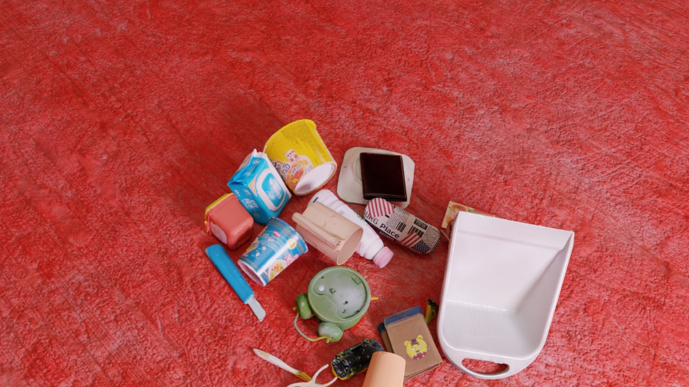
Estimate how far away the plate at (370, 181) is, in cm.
126.6
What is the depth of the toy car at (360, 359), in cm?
102.7
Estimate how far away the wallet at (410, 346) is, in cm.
103.9
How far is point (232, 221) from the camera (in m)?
1.092
